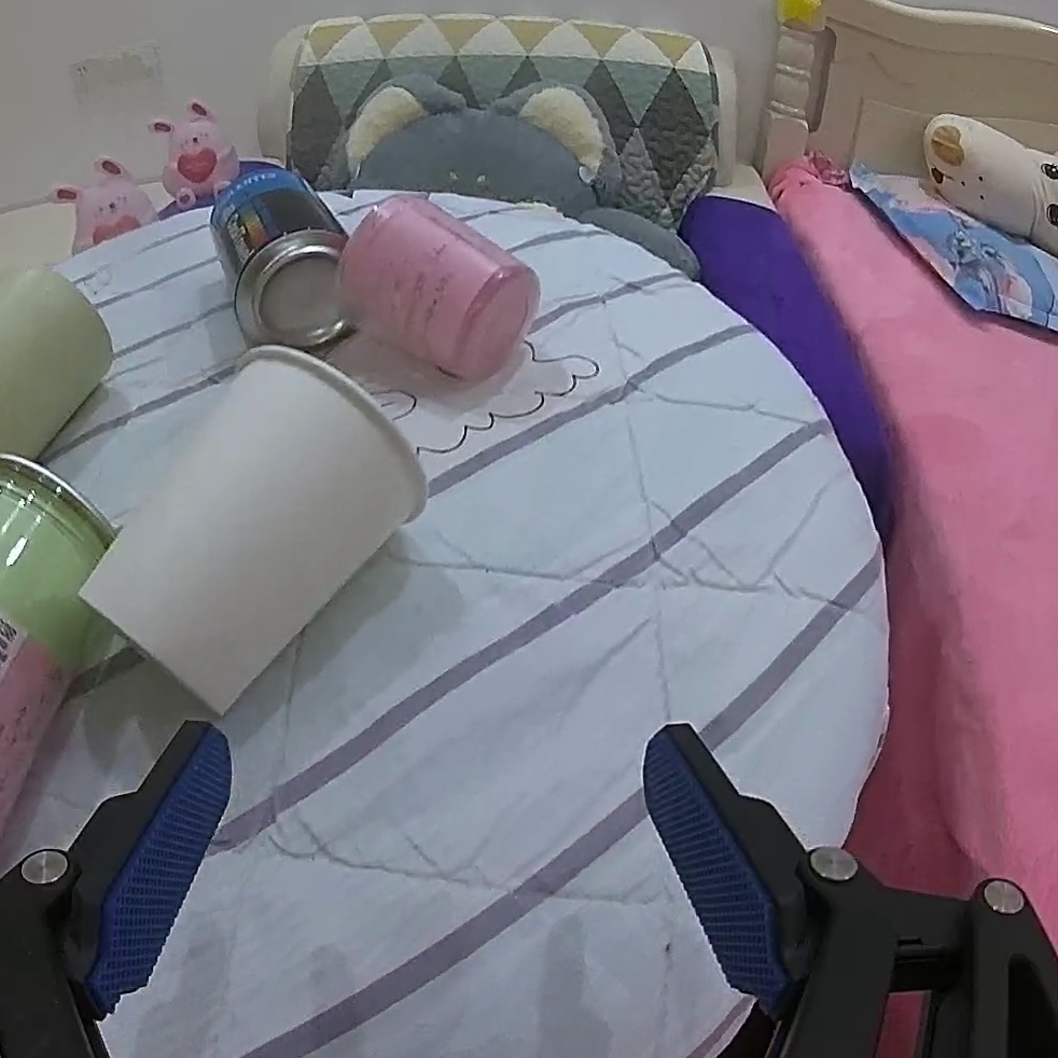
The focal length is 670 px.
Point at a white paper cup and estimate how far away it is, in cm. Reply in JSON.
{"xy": [298, 477], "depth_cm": 16.2}
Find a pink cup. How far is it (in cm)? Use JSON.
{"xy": [425, 282], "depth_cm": 24.2}
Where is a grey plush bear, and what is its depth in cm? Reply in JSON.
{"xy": [539, 147], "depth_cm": 74.1}
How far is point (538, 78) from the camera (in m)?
0.77
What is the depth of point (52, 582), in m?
0.16
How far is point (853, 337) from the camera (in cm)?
58.6
